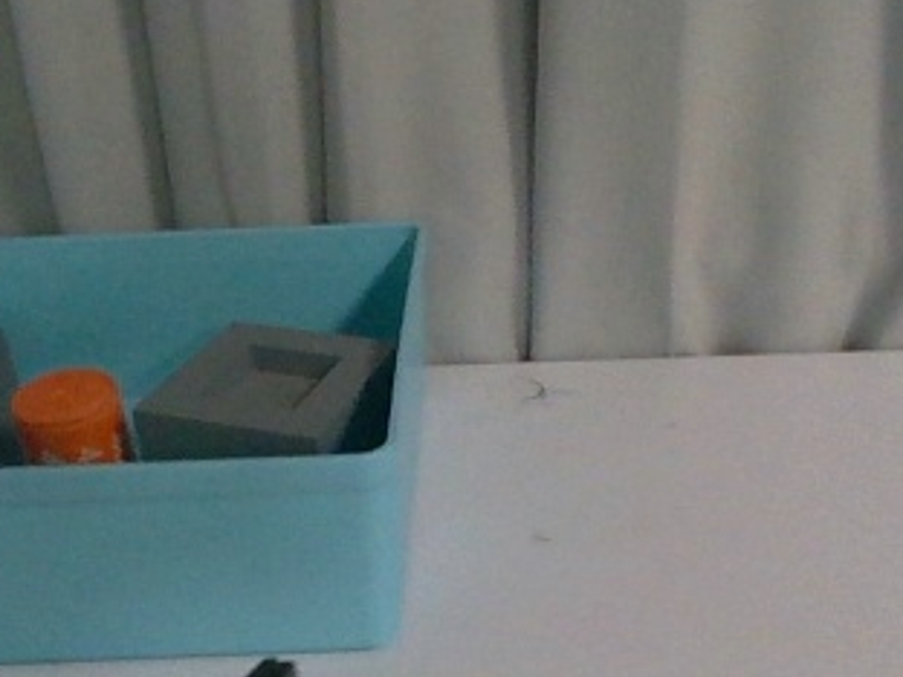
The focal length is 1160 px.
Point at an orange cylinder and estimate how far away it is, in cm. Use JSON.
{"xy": [70, 412], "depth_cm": 49.7}
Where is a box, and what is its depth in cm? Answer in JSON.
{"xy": [244, 556], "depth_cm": 45.2}
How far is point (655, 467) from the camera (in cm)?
60.1
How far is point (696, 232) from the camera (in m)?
0.656
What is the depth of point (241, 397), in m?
0.503
